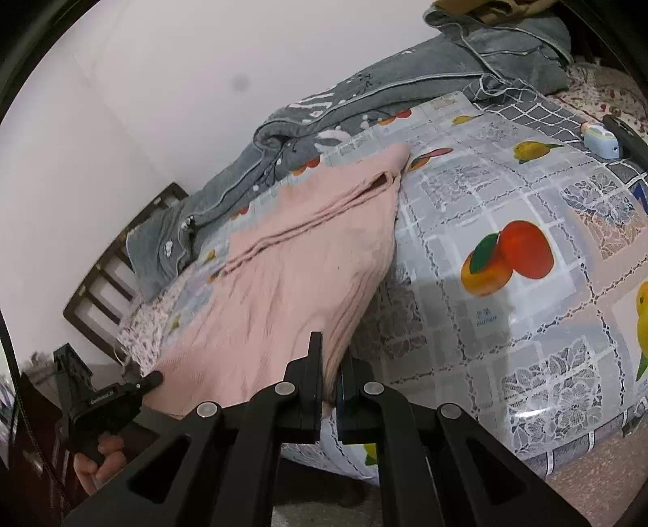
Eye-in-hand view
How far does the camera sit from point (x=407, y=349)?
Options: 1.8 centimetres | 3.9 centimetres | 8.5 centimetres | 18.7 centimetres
18.7 centimetres
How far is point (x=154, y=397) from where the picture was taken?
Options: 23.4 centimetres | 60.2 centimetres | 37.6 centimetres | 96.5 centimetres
23.4 centimetres
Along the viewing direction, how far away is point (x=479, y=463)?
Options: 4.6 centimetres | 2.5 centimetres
4.6 centimetres
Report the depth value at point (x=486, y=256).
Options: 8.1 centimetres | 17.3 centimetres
17.3 centimetres
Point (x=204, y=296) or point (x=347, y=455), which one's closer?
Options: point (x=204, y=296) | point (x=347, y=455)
point (x=347, y=455)
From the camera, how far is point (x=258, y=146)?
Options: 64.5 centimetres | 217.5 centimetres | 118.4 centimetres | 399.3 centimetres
64.5 centimetres
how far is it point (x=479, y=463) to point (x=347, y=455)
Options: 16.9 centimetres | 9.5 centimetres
16.9 centimetres
